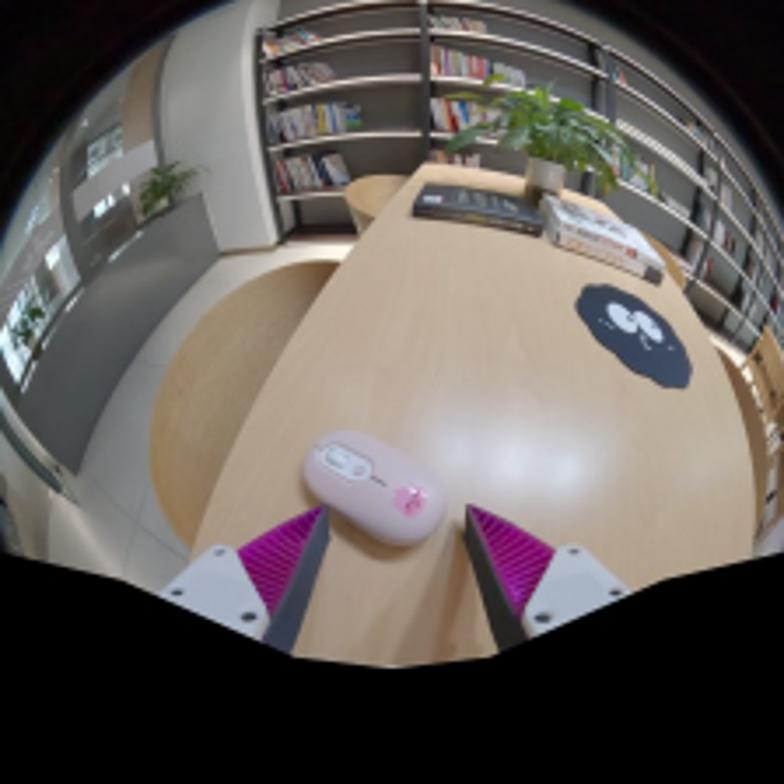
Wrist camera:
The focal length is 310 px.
Operator: What width must the gripper clear to close on the small pale mouse at [397, 498]? Answer in a sentence.
Robot: I'd say 0.053 metres.
Operator: what depth is the small pale mouse at [397, 498] at
Tell me briefly.
Robot: Depth: 0.177 metres.
